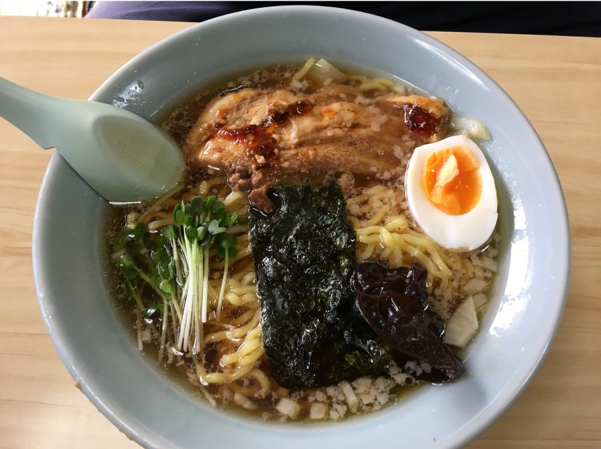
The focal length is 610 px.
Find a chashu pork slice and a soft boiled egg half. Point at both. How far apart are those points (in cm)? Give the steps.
Chashu pork slice: pixel (308, 133), depth: about 26.0 cm
Soft boiled egg half: pixel (452, 193), depth: about 24.6 cm
Gap across the image: about 6.3 cm
Depth gap = 26.0 - 24.6 = 1.4 cm
Distance = sqrt(gap across the image^2 + depth gap^2) = sqrt(6.3^2 + 1.4^2) = 6.5 cm
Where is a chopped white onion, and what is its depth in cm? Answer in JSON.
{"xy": [461, 324], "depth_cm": 23.1}
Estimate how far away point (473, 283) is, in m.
0.241
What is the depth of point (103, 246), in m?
0.239
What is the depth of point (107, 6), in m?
0.312
